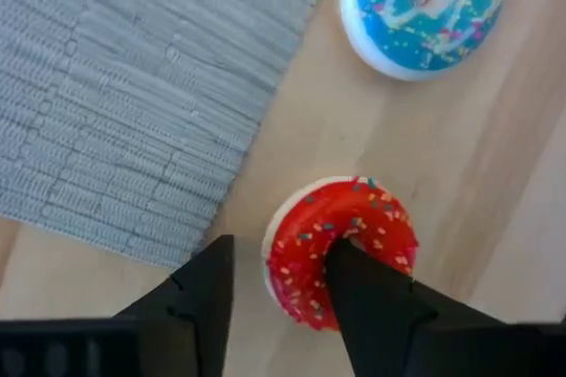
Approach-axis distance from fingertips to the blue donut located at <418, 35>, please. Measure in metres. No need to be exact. 0.02m
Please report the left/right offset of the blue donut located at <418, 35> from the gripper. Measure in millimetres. right by 42mm
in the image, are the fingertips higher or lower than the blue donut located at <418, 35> lower
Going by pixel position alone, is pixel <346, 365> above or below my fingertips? below
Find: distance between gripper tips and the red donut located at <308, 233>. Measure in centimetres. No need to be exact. 1cm
